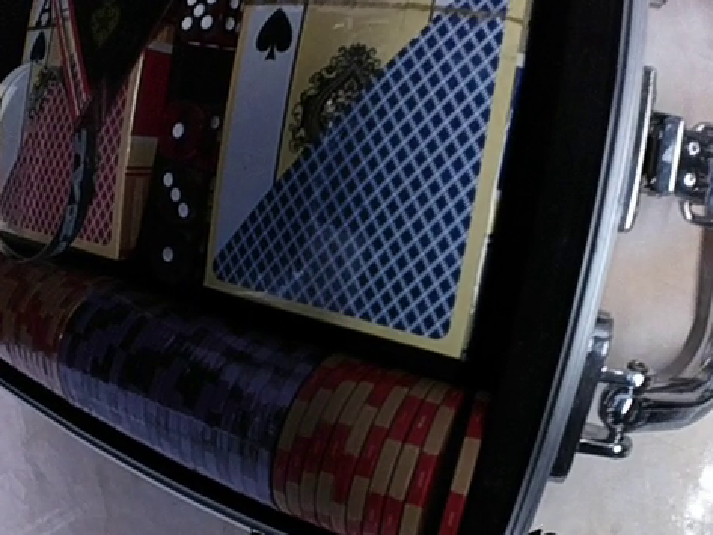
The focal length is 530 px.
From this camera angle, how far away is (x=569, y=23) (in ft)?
0.273

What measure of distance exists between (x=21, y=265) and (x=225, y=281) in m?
0.078

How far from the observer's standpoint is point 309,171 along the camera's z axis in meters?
0.111

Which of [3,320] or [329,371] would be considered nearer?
[329,371]

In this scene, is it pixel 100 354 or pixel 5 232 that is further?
pixel 5 232

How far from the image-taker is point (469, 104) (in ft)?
0.317

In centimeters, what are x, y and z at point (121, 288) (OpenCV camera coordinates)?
(-6.4, 0.5, 13.6)

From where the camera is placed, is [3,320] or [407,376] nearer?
[407,376]

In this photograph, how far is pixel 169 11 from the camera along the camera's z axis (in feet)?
0.410

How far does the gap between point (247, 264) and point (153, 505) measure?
12.5 centimetres

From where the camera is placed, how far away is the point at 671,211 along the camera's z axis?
0.105 m

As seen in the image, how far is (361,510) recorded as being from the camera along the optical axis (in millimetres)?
94

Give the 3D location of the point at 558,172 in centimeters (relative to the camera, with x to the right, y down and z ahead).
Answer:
(3.5, -1.7, 8.6)

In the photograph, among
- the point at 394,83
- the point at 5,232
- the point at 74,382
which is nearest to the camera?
the point at 394,83

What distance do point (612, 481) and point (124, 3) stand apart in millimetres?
178

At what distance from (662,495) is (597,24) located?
0.366 ft

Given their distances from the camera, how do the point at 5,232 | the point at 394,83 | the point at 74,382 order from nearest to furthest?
1. the point at 394,83
2. the point at 74,382
3. the point at 5,232

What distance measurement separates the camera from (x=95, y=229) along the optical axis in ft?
0.460

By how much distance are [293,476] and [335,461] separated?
1.0 centimetres

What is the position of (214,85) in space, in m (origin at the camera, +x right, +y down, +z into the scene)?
(-0.037, -0.047, 0.130)

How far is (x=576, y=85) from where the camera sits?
0.270 ft

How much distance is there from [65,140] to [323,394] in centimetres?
10.3

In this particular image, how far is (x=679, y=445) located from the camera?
10.9cm
